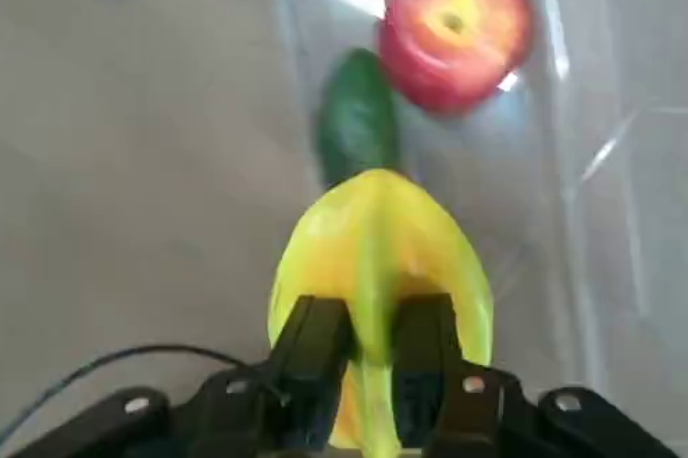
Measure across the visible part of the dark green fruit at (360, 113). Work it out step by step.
Real size ≈ 5.2 cm
Endpoints: (314, 125), (395, 105)
Apparent size = √((395 − 314)² + (125 − 105)²) = 83 px
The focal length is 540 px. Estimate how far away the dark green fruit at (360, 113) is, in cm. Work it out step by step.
Depth = focal length × real size / apparent size = 540 × 5.2 / 83 = 33.8 cm
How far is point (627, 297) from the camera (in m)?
0.412
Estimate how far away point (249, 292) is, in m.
0.438
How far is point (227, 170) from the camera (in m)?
0.427
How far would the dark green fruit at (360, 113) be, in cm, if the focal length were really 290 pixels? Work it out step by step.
Depth = focal length × real size / apparent size = 290 × 5.2 / 83 = 18.2 cm
